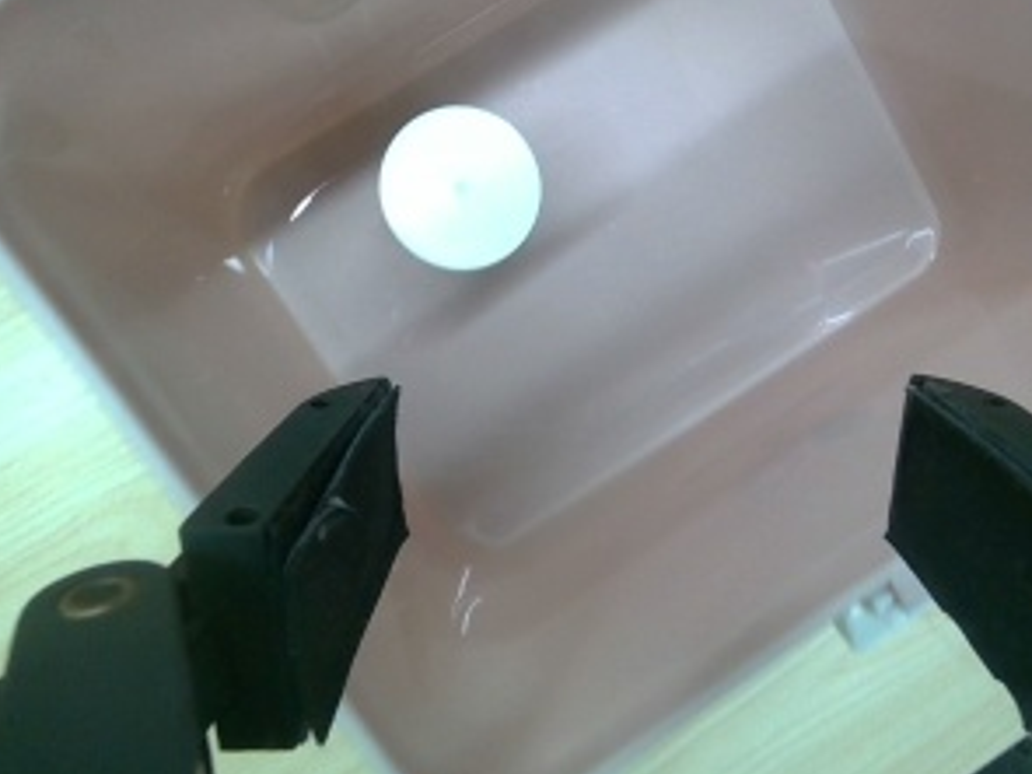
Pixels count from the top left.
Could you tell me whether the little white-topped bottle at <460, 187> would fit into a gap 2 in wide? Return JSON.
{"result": true}
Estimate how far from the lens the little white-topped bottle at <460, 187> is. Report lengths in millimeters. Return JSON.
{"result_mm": 187}
